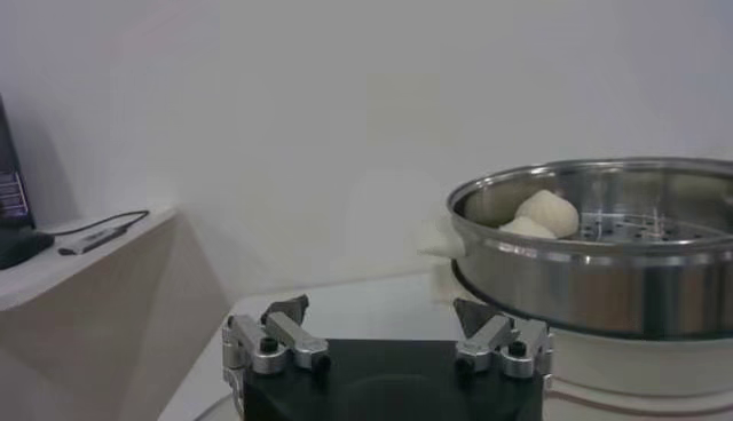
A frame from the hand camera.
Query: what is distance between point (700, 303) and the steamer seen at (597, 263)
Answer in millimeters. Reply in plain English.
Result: The estimated distance from the steamer seen at (597, 263) to point (700, 303) is 66 millimeters.
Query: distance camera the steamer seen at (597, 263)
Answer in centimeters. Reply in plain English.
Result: Measured from the camera, the steamer seen at (597, 263) is 26.0 centimeters away.
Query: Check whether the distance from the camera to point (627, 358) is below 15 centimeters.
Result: no
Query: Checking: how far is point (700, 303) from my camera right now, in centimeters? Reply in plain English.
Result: Point (700, 303) appears at a camera distance of 24.7 centimeters.
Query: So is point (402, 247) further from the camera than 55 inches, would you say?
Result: no
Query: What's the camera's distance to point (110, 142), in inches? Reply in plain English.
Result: Point (110, 142) sits 26.3 inches from the camera.
